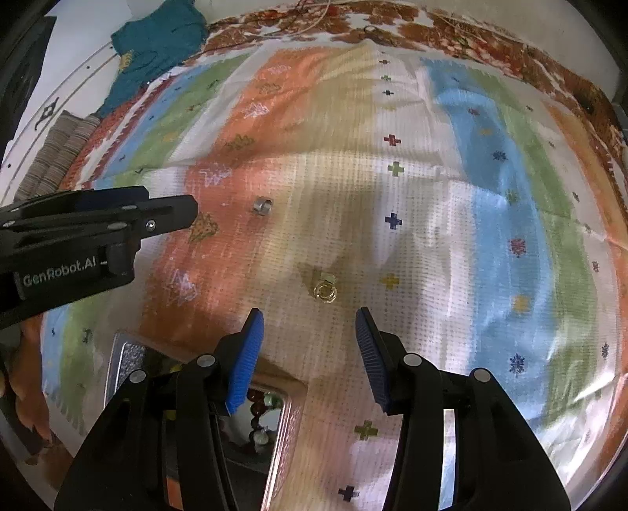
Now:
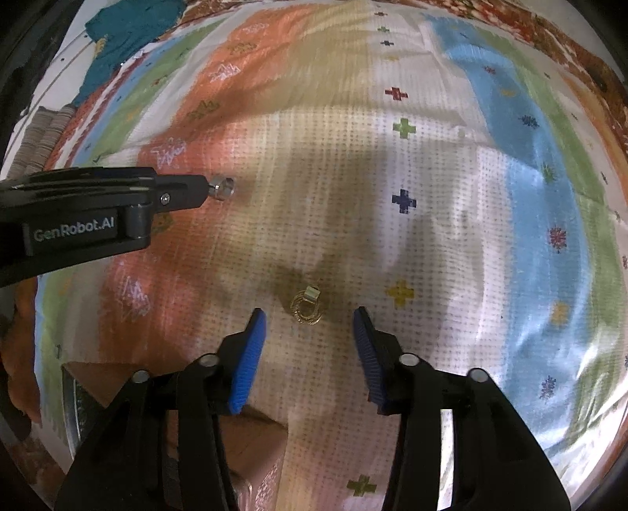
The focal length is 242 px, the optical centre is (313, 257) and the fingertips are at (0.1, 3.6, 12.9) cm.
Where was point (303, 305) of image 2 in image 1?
[323, 289]
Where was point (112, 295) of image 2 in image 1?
[159, 283]
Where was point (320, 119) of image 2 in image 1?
[336, 160]
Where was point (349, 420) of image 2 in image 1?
[355, 374]
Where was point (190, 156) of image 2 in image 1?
[234, 180]
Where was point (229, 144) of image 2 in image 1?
[267, 174]
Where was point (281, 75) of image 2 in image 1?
[304, 119]
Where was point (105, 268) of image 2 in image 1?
[153, 262]
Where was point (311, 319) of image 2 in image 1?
[328, 299]
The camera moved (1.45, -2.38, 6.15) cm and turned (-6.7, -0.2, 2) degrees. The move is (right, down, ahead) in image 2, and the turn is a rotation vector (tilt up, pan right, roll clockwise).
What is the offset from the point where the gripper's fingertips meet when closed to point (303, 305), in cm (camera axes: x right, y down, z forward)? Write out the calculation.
Match in image 1: (323, 289)
Lens distortion: small
With the camera's turn undone = (323, 289) rotated by (6.7, 0.2, -2) degrees = (324, 260)
Disparity in y = 260 − 305 = -45 px
Pixels from centre = 260 − 257 = 3 px
Depth = (focal length × move down − pixels from centre × move ahead) ÷ disparity = (242 × (-2.38) − 3 × 6.15) ÷ (-45) = (-575.96 − 18.45) ÷ (-45) = -594.41 ÷ (-45) = 13.2 cm
Right of the camera = (x − centre x) × depth ÷ focal length = (303 − 313) × 13.2 ÷ 242 = -0.5 cm
Down from the camera = (y − centre y) × depth ÷ focal length = (305 − 257) × 13.2 ÷ 242 = 2.6 cm
Offset = (right, down, depth) − fingertips = (-0.5, 2.6, 13.2) − (0.1, 3.6, 12.9) = (-0.6, -1.0, 0.3) cm
Between the fingers? maybe
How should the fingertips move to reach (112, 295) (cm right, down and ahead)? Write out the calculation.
Match in image 1: (159, 283)
Lens distortion: too large to triangulate
Depth ≈ 14.8 cm
Right of the camera ≈ -16.8 cm
Down from the camera ≈ 3.2 cm
Offset = (right, down, depth) − fingertips = (-16.8, 3.2, 14.8) − (0.1, 3.6, 12.9) = (-16.9, -0.4, 1.9) cm
Between the fingers? no
